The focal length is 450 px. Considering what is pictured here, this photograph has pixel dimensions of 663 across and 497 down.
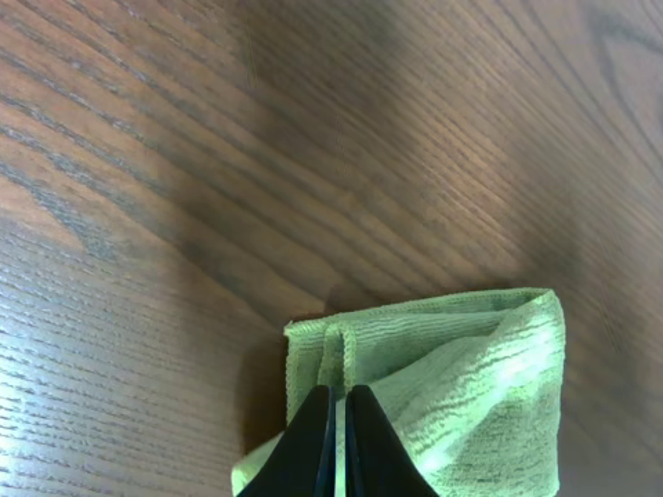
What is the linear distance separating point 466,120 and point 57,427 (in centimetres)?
22.9

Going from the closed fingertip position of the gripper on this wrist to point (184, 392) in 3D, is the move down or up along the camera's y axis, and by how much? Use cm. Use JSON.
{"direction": "down", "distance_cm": 2.4}

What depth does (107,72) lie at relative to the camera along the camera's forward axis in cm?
16.2

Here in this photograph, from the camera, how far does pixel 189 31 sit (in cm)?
17.4

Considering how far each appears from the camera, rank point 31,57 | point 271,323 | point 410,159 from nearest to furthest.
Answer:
point 31,57, point 271,323, point 410,159

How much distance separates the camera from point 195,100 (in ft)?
0.578

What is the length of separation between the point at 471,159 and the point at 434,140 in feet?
0.088

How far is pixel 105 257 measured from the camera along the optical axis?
165 millimetres

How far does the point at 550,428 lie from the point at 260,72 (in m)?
0.218

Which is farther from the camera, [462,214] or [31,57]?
[462,214]

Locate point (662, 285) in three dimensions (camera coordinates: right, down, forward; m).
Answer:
(0.250, 0.028, 0.332)

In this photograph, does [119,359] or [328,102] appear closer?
[119,359]

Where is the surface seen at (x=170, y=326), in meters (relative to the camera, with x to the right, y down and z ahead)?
(-0.063, 0.031, 0.177)

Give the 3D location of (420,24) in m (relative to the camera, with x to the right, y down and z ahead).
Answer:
(0.044, -0.112, 0.222)

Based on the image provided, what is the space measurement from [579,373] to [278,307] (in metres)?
0.219

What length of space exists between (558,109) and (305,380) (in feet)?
0.719

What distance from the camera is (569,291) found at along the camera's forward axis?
0.284 m

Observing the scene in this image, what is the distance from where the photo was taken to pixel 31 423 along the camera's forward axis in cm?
15.7

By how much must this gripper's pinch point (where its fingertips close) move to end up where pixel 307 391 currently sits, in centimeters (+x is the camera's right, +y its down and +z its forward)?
(-1.1, 3.0, 10.5)

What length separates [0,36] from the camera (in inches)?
5.81

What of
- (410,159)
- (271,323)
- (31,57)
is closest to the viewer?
(31,57)

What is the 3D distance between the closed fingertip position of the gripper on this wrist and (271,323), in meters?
0.104

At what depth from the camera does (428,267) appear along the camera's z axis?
232mm

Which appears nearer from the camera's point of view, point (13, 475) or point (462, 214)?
point (13, 475)

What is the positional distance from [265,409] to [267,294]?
5.1 centimetres

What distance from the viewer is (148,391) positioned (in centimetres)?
17.4

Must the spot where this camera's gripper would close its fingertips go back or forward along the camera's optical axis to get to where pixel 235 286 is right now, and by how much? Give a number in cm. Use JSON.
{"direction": "forward", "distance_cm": 9.2}
